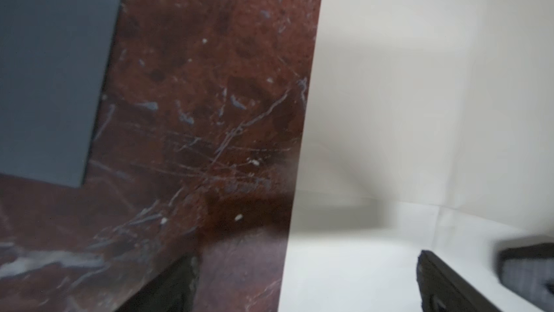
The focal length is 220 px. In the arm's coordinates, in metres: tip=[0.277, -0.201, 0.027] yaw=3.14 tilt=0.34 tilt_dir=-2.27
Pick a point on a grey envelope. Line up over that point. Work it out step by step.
Grey envelope: pixel (44, 61)
Going straight down, the gripper lands at: (299, 238)
Offset right in the picture ≈ -0.087 m
Offset up in the picture ≈ 0.079 m
Picture right, in the arm's axes = (cos(yaw), sin(yaw)) = (cos(3.14), sin(3.14)) = (-1.000, 0.002)
Picture up, in the arm's axes = (-sin(yaw), cos(yaw)) = (-0.002, -1.000)
Move = offset right × picture right + offset up × picture up = -0.087 × (-1.000, 0.002) + 0.079 × (-0.002, -1.000) = (0.087, -0.079) m
New position = tip + move = (0.277, -0.201) + (0.087, -0.079) = (0.364, -0.280) m
Length of the move = √(0.087² + (-0.079)²) = 0.118 m
Lined up to begin with (within 0.02 m)? 0.118 ≥ 0.02, so no
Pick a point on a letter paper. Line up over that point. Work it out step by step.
Letter paper: pixel (384, 112)
Going straight down, the gripper lands at: (299, 238)
Offset right in the picture ≈ 0.042 m
Offset up in the picture ≈ 0.058 m
Picture right, in the arm's axes = (cos(yaw), sin(yaw)) = (cos(3.14), sin(3.14)) = (-1.000, 0.002)
Picture up, in the arm's axes = (-sin(yaw), cos(yaw)) = (-0.002, -1.000)
Move = offset right × picture right + offset up × picture up = 0.042 × (-1.000, 0.002) + 0.058 × (-0.002, -1.000) = (-0.042, -0.058) m
New position = tip + move = (0.277, -0.201) + (-0.042, -0.058) = (0.235, -0.259) m
Length of the move = √((-0.042)² + (-0.058)²) = 0.072 m
Lined up to begin with (within 0.02 m)? 0.072 ≥ 0.02, so no
